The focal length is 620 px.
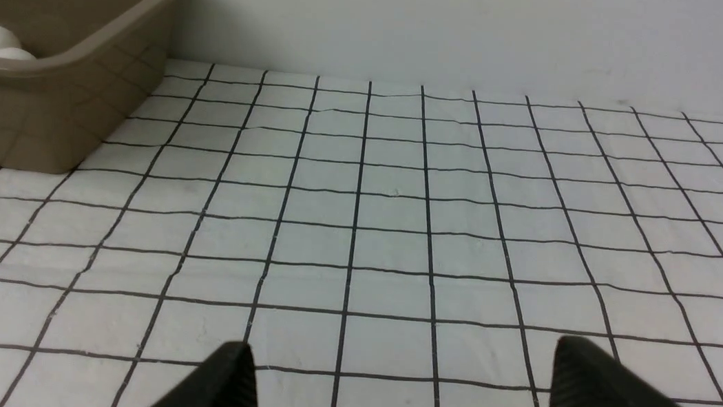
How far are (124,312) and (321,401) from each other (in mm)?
115

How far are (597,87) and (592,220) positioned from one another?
7.77 inches

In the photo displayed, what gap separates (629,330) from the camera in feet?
1.098

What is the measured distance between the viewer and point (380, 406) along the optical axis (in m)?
0.285

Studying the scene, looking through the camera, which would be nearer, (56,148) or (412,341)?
(412,341)

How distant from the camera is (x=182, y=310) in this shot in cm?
32.7

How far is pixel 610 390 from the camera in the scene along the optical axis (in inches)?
3.60

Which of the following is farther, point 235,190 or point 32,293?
point 235,190

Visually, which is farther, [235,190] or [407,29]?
[407,29]

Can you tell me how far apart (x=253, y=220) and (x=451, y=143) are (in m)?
0.181

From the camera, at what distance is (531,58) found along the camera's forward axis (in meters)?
0.557

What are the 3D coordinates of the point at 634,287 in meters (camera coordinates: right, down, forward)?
(0.162, 0.050, 0.365)

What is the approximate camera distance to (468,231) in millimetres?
400

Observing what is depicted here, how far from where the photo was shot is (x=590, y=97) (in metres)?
0.572

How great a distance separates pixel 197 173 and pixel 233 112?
0.311 feet

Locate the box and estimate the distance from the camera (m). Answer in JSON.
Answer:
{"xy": [35, 115], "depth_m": 0.388}

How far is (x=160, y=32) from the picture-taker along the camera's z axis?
0.502 meters

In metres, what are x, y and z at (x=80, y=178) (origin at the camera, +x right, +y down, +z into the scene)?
(-0.184, -0.016, 0.421)
